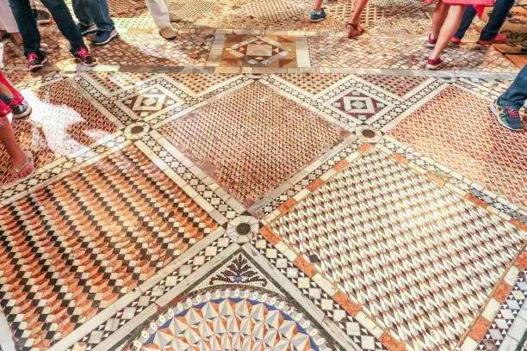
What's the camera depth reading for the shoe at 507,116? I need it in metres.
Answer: 2.88 m
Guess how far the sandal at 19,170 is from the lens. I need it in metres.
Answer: 2.48 m
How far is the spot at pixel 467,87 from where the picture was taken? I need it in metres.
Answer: 3.23 m
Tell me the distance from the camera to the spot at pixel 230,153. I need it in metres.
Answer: 2.66 m
